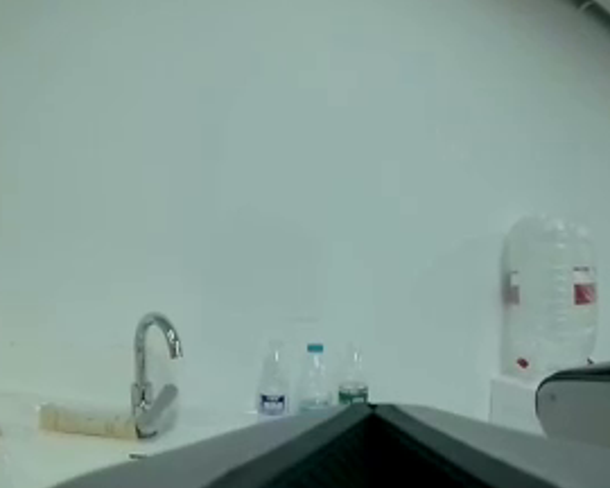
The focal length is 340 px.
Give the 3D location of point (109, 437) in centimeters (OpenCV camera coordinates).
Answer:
(-39.9, 38.0, 60.5)

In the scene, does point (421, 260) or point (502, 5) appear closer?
point (421, 260)

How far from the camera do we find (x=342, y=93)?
86.6 centimetres

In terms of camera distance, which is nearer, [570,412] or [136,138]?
[570,412]

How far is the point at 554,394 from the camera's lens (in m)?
0.104

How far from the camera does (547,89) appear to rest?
107.2 centimetres

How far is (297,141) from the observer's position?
2.711 feet

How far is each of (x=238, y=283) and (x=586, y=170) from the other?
1.370 meters

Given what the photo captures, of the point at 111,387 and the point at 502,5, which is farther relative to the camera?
the point at 502,5

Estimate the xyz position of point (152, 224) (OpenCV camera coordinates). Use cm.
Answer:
(-33.6, -4.1, 73.9)

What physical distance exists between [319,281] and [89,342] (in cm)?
53.0

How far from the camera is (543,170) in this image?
1007mm

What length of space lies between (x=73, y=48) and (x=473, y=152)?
3.769 ft

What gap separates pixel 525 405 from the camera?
28.83 inches

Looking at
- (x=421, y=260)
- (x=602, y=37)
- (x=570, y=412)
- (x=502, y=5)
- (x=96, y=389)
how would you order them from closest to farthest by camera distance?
(x=570, y=412) → (x=96, y=389) → (x=421, y=260) → (x=502, y=5) → (x=602, y=37)

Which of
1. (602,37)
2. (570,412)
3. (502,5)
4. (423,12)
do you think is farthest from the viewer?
(602,37)

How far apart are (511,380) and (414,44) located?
1.070m

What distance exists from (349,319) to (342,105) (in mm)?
558

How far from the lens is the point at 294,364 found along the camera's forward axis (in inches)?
28.76

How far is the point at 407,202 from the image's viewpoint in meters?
0.873

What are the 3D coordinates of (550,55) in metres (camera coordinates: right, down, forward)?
(1.024, -0.825, 1.107)

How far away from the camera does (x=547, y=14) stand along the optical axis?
115.4 cm

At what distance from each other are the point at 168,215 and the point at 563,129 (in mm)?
1405
